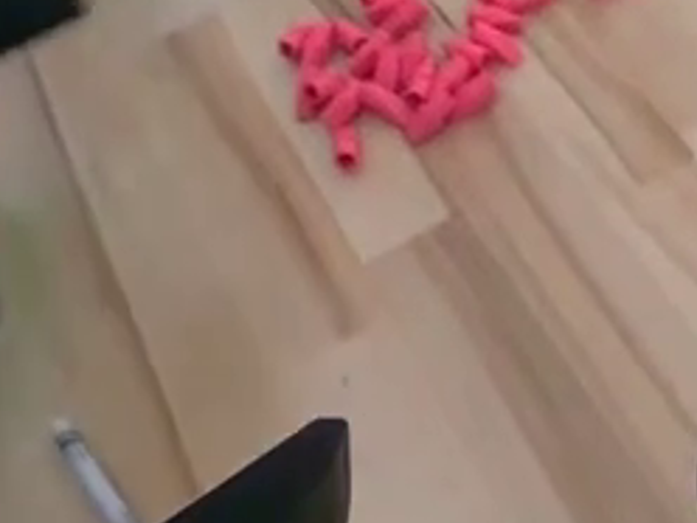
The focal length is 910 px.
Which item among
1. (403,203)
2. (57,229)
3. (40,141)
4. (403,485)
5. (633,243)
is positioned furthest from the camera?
(40,141)

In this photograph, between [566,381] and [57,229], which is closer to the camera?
[566,381]

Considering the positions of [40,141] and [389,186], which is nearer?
[389,186]

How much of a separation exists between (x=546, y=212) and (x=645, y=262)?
0.149ft

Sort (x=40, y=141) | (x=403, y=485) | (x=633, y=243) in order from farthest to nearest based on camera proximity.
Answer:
(x=40, y=141)
(x=633, y=243)
(x=403, y=485)

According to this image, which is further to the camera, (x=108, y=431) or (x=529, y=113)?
(x=529, y=113)

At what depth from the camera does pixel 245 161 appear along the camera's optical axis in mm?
416

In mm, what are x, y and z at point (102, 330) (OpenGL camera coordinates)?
(-100, -29, -389)

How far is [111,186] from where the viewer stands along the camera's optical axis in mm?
428

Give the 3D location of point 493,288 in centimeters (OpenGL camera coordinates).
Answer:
(5.7, -1.1, -35.1)

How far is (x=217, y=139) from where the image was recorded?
42.7 centimetres

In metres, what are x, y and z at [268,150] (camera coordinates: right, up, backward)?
(-0.034, 0.049, -0.415)

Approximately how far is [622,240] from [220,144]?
0.613ft

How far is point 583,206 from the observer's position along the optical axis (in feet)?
1.18

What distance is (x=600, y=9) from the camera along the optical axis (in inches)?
16.09

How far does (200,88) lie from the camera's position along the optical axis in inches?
17.53

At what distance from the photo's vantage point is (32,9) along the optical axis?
11.51 inches

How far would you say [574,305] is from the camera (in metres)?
0.34

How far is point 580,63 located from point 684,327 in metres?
0.14

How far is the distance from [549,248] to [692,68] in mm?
107

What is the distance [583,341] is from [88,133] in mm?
258

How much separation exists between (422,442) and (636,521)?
80 mm

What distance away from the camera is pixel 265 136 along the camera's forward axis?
16.56 inches
